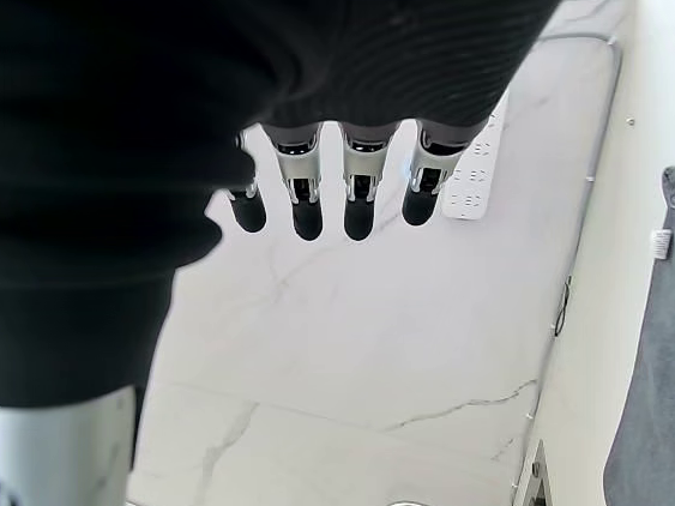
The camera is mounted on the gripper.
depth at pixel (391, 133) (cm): 11.9
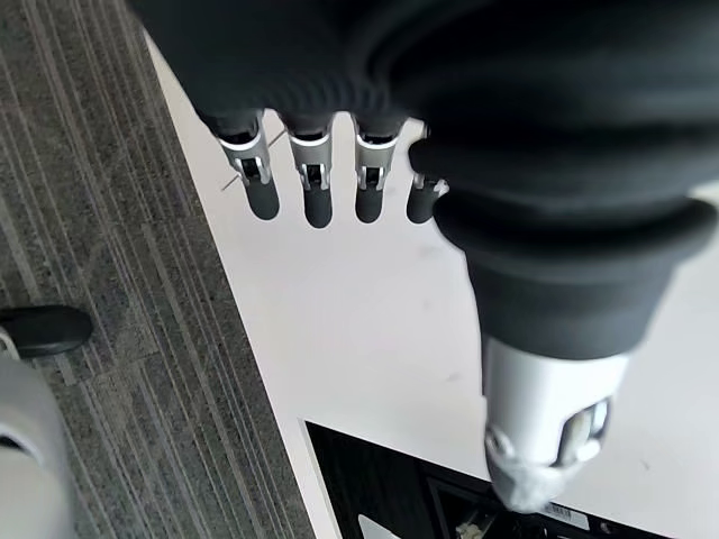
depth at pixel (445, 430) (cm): 35.8
